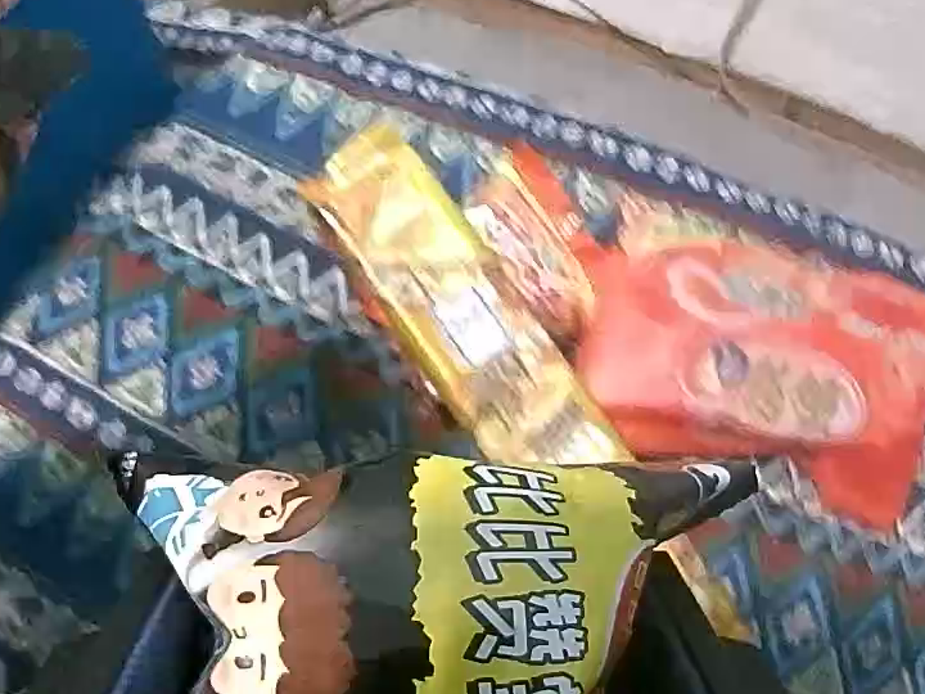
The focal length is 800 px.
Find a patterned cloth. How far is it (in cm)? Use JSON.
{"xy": [208, 337], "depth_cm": 31.5}
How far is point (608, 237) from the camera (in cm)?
32.3
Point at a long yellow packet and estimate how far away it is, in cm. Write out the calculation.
Position in the image: (454, 296)
Opposite edges: (410, 356), (505, 290)
Size in the image = sqrt((505 - 410)**2 + (356 - 290)**2) = 116 px
Actual size ~ 3.8 cm
Distance from the camera = focal length * actual size / size in the image = 800 * 3.8 / 116 = 26.2 cm
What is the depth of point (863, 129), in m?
0.785
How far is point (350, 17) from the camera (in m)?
0.961
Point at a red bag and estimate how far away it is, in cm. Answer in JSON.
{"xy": [775, 356], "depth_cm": 26.2}
